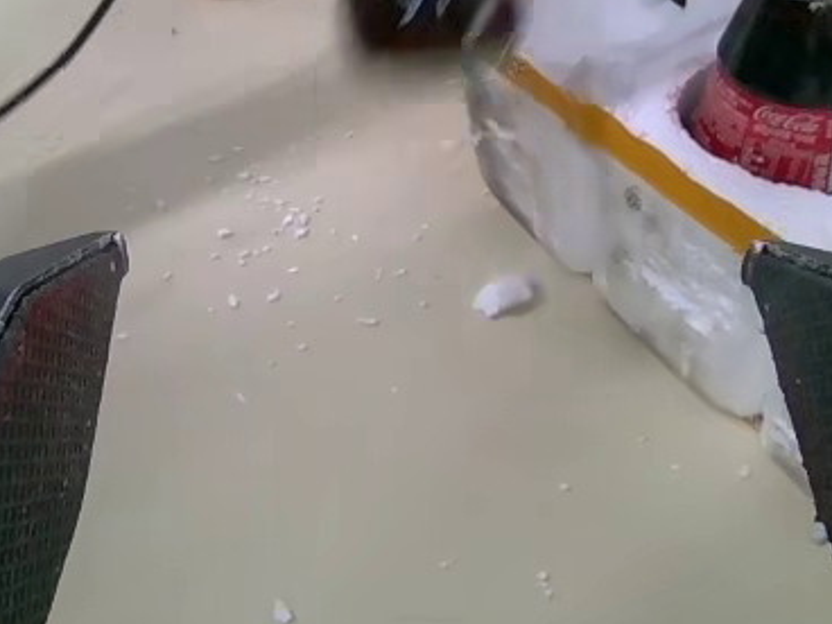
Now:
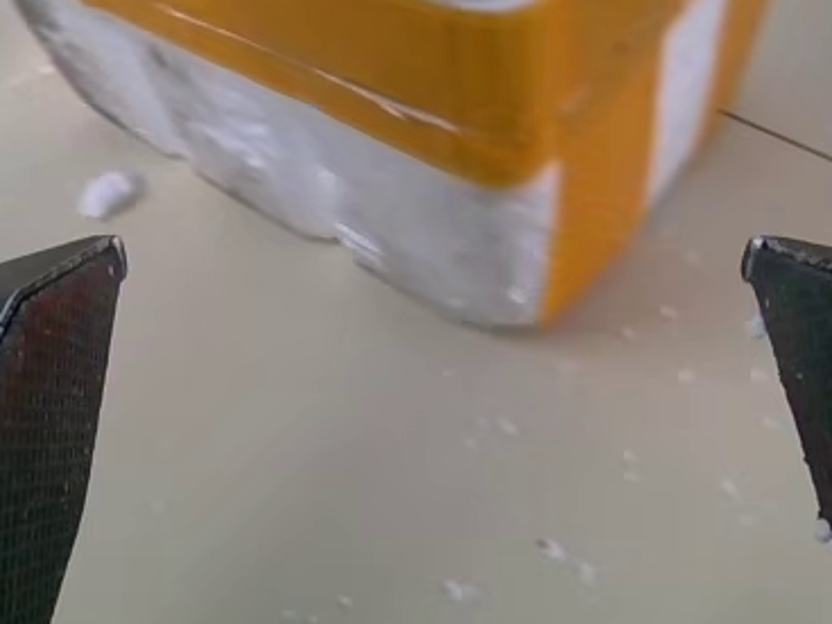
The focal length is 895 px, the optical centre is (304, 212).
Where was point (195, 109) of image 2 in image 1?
[649, 256]
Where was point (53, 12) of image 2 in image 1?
[515, 114]
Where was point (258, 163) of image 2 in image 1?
[702, 329]
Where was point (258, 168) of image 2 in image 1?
[700, 332]
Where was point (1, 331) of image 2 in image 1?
on the gripper
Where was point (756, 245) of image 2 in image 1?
on the gripper
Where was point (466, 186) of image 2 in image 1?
out of view
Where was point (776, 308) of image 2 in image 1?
on the gripper
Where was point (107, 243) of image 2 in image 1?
on the gripper
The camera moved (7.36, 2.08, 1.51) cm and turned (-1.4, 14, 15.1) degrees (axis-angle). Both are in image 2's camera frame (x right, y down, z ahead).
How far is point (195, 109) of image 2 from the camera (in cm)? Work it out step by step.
Same point in image 1: (649, 256)
Lens distortion: small
Corrected for the turn = (649, 256) rotated by (1.4, -14, -15.1) degrees = (414, 174)
Disparity in x = 414 - 195 = 219 px
Pixels from centre = 414 - 304 = 110 px
Depth = (focal length × move right - pixels from centre × move ahead) / disparity = (895 × 7.36 - 110 × 1.51) / 219 = (6587.2 - 166.1) / 219 = 6421.1 / 219 = 29.3 cm
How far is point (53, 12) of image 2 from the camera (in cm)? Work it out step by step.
Same point in image 1: (515, 114)
Lens distortion: small
Corrected for the turn = (515, 114) rotated by (1.4, -14, -15.1) degrees = (261, 72)
Disparity in x = 261 - 53 = 208 px
Pixels from centre = 261 - 304 = -43 px
Depth = (focal length × move right - pixels from centre × move ahead) / disparity = (895 × 7.36 - (-43) × 1.51) / 208 = (6587.2 - (-64.93)) / 208 = 6652.13 / 208 = 32.0 cm
